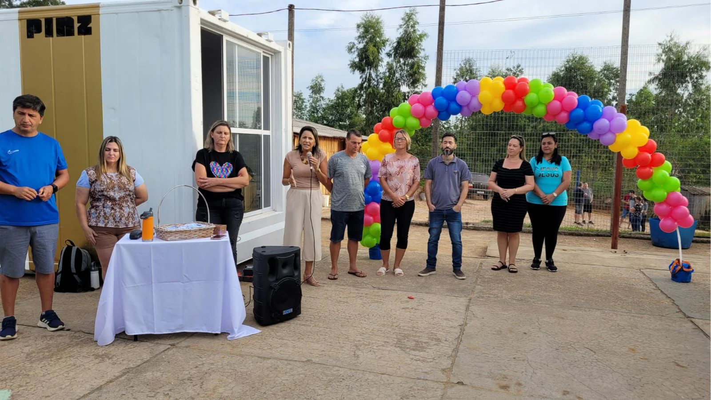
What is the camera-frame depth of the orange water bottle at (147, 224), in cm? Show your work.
Edge pixels: (150, 208), (151, 240)
Real size across the view: about 23.7 cm
Size in pixels = sqrt((151 - 150)^2 + (240 - 208)^2) = 32 px
Focal length: about 490 px
Distance from the camera = focal length * real size / size in pixels = 490 * 23.7 / 32 = 362.9 cm
